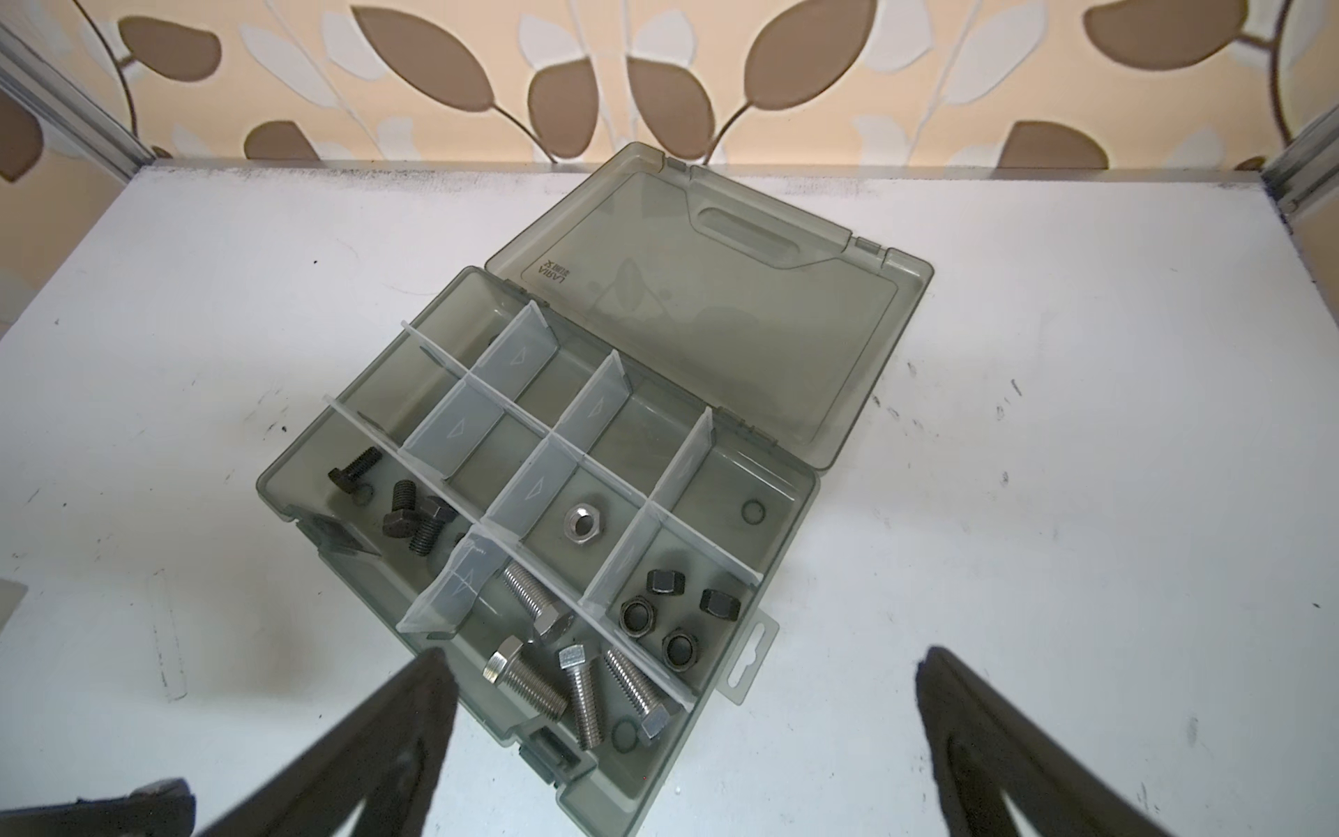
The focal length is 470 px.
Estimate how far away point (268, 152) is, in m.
0.529
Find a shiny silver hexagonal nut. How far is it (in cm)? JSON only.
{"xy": [583, 518], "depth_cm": 31.5}
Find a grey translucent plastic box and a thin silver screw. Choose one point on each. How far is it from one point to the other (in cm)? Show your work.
Grey translucent plastic box: at (644, 373), depth ≈ 31.8 cm
Thin silver screw: at (509, 669), depth ≈ 26.3 cm
Gap in the image plane ≈ 17.4 cm
Depth gap = 31.8 − 26.3 = 5.5 cm
Straight-line distance = √(gap in the image plane² + depth gap²) = √(17.4² + 5.5²) = 18.2 cm
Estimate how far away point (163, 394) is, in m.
0.391
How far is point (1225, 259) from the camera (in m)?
0.366
